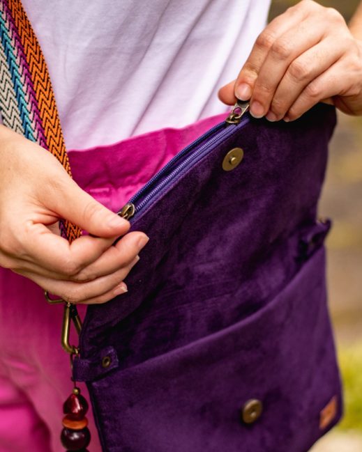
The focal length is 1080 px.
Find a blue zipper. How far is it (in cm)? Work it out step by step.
Location: (180, 166)
Endpoints: (118, 213), (247, 114)
Size in the image = √((247 − 118)² + (213 − 114)²) = 163 px
Physical size ≈ 10.4 cm
Depth = focal length × physical size / size in the image = 1080 × 10.4 / 163 = 68.9 cm
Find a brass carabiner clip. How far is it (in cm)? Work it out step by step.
Location: (66, 323)
Endpoints: (61, 298), (75, 354)
Size in the image = √((75 − 61)² + (354 − 298)²) = 58 px
Physical size ≈ 3.7 cm
Depth = focal length × physical size / size in the image = 1080 × 3.7 / 58 = 68.9 cm
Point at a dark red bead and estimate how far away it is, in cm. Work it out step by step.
Location: (75, 407)
Endpoints: (74, 420), (77, 394)
Size in the image = √((77 − 74)² + (420 − 394)²) = 26 px
Physical size ≈ 1.7 cm
Depth = focal length × physical size / size in the image = 1080 × 1.7 / 26 = 70.6 cm
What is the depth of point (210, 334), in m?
0.76
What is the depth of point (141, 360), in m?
0.73
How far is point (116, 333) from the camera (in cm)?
71.1
